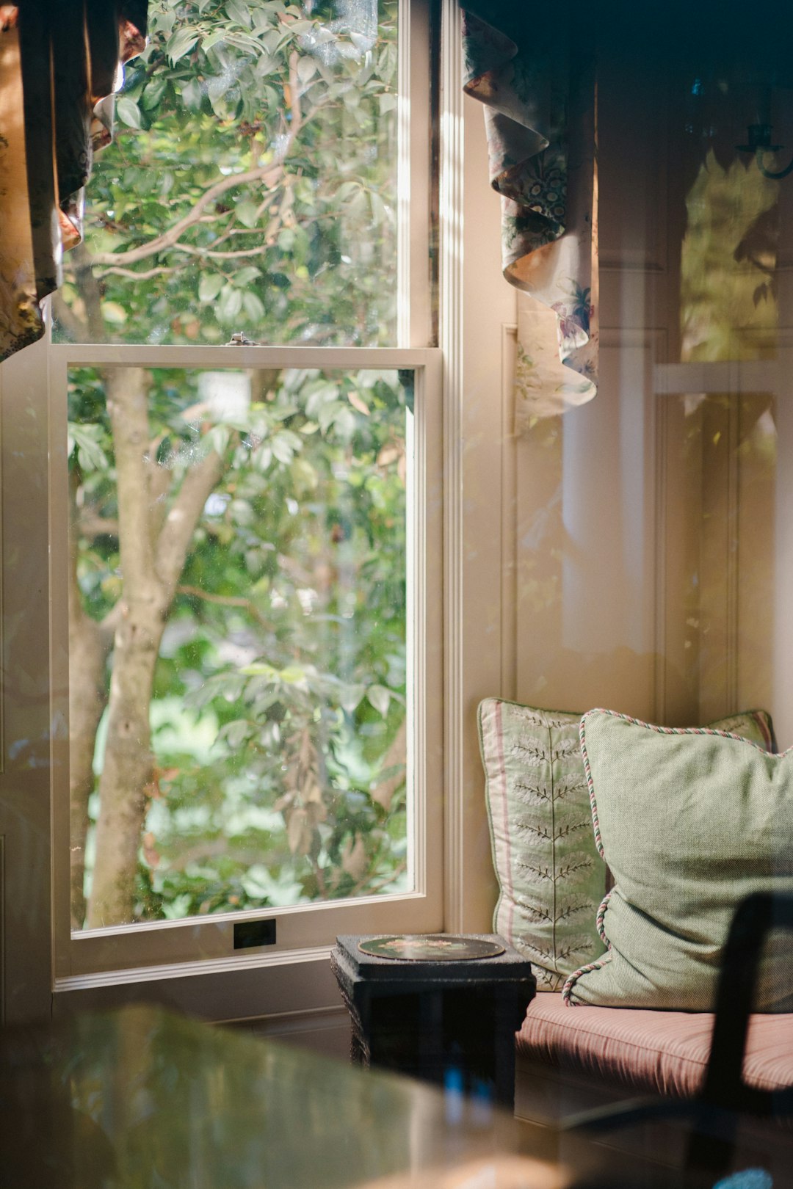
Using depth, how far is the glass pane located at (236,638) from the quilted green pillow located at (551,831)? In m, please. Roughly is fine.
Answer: 0.58 metres
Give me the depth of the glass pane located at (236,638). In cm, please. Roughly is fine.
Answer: 191 centimetres
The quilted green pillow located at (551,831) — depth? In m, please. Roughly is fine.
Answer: 1.89 metres
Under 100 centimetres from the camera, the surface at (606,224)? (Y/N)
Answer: N
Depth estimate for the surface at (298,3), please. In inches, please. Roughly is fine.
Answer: 68 inches
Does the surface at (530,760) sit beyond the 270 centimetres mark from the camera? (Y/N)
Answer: N
